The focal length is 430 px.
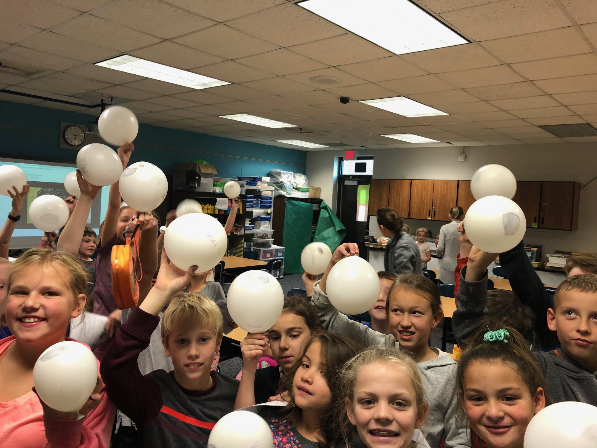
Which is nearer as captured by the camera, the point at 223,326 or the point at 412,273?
the point at 412,273

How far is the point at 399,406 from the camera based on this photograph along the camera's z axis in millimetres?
1117

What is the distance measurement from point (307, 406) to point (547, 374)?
76 centimetres

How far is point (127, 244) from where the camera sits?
136 cm

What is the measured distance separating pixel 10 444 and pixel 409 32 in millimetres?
2809

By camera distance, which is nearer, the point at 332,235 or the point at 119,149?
the point at 119,149

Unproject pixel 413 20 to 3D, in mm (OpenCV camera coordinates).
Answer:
(688, -1214, 2535)

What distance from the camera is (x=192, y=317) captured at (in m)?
1.41

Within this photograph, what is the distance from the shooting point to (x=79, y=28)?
2.86 m

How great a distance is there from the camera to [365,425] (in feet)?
3.61

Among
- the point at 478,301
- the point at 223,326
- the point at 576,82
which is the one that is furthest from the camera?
the point at 576,82

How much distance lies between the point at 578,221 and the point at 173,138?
21.8 feet

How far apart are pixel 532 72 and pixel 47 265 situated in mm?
3504

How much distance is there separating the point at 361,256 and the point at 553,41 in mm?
6817

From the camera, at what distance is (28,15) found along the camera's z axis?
268 centimetres

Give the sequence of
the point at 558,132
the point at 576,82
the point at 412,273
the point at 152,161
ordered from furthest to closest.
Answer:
the point at 152,161 → the point at 558,132 → the point at 576,82 → the point at 412,273

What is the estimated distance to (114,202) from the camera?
6.45 feet

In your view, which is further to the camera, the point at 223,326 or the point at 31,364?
the point at 223,326

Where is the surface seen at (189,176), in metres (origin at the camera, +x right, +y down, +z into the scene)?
(-1.77, -0.77, 6.89)

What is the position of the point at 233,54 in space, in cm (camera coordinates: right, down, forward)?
(-50, -130, 327)

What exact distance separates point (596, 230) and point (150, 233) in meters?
7.08

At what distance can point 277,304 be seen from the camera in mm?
1397

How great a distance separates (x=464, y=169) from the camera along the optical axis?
7.63m
